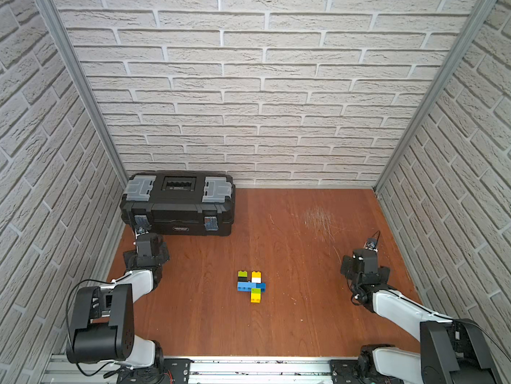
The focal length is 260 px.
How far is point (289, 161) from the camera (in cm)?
116.4
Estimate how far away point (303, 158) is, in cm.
115.5
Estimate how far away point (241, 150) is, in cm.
112.1
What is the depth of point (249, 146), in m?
1.110
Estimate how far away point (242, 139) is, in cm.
108.4
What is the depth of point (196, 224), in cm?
95.4
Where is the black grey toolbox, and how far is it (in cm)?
(153, 203), 92.1 cm
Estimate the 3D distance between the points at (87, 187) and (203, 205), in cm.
42.6
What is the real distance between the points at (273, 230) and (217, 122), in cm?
48.4
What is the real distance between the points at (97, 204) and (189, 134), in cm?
45.1
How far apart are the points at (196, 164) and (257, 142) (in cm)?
29.3
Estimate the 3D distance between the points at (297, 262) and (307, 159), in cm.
46.1
